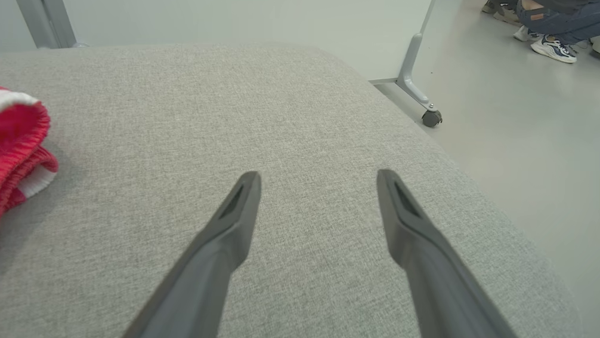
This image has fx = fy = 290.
(1) How far off is the wheeled frame leg near 407,68 from whoever took this picture?
a) 101 cm b) 68 cm
Solution: a) 101 cm
(2) What's farther from the viewpoint: pixel 259,326 or the pale floor near 552,138?
a) the pale floor near 552,138 b) pixel 259,326
Solution: a) the pale floor near 552,138
(3) Compute the norm of the vector from pixel 414,104 to the pale floor near 552,138.
a) 119 cm b) 57 cm c) 27 cm d) 248 cm
Solution: b) 57 cm
(4) Find out if pixel 139,205 is farther than 36 cm from the camera
a) Yes b) No
Solution: b) No
(5) Pixel 596,60 — depth?
a) 42 cm b) 111 cm c) 182 cm d) 68 cm
Solution: c) 182 cm
(6) Would you say pixel 40,63 is behind pixel 408,70, depth-wise, from the camera's view?
a) No b) Yes
Solution: a) No
